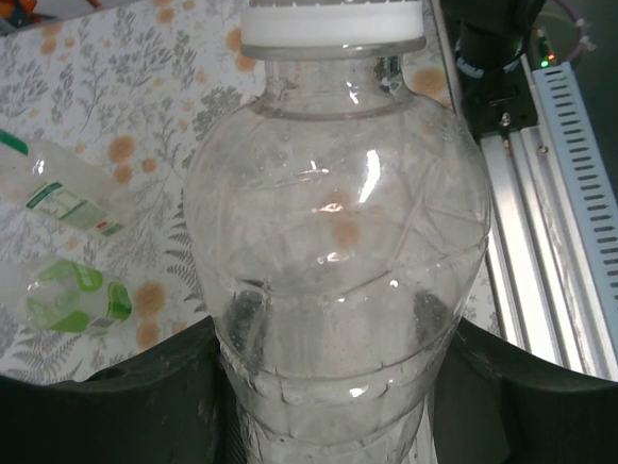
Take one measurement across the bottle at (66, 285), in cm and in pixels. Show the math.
Actual size ≈ 6.7 cm
Endpoints: (61, 331), (69, 260)
Size in the image = √((69 − 61)² + (331 − 260)²) = 71 px
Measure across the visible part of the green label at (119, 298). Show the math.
Actual size ≈ 3.9 cm
Endpoints: (119, 319), (120, 283)
Size in the image = √((120 − 119)² + (319 − 283)²) = 36 px
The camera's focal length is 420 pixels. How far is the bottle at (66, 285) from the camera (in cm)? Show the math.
Depth = focal length × actual size ÷ size in the image = 420 × 6.7 ÷ 71 = 39.6 cm
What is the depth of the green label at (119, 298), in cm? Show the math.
Depth = focal length × actual size ÷ size in the image = 420 × 3.9 ÷ 36 = 45.5 cm
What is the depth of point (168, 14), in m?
0.61
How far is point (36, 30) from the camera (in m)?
0.66
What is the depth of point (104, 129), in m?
0.57
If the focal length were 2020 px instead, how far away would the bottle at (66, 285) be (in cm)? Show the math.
Depth = focal length × actual size ÷ size in the image = 2020 × 6.7 ÷ 71 = 190.6 cm
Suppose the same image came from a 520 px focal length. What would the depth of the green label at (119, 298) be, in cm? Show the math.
Depth = focal length × actual size ÷ size in the image = 520 × 3.9 ÷ 36 = 56.3 cm
